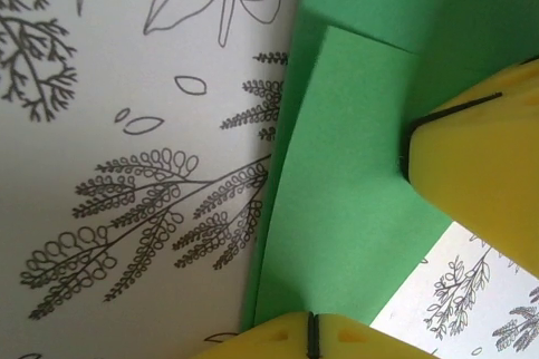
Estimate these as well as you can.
**Distance between end-effector fingertips and the paper seen at (356, 165)? No need to be exact.**
38 millimetres

